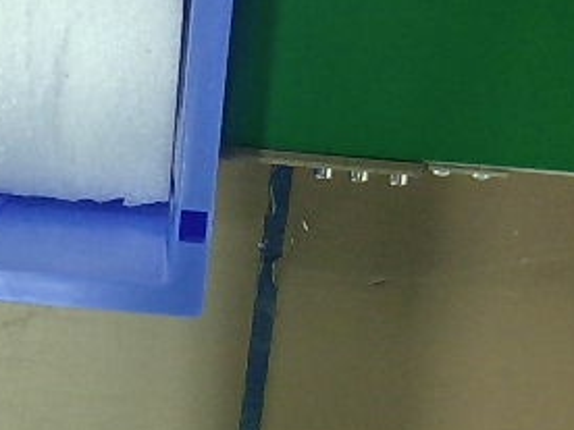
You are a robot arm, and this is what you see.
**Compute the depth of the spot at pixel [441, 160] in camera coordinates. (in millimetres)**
Roughly 373 mm

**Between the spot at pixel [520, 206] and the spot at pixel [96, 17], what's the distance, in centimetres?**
Roughly 20.7 cm

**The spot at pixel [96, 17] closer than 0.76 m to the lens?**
Yes

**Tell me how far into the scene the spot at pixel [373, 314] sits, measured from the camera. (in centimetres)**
Roughly 45.6 cm

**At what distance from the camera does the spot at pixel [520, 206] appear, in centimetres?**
Roughly 45.6 cm

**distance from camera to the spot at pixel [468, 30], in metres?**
Roughly 0.368 m

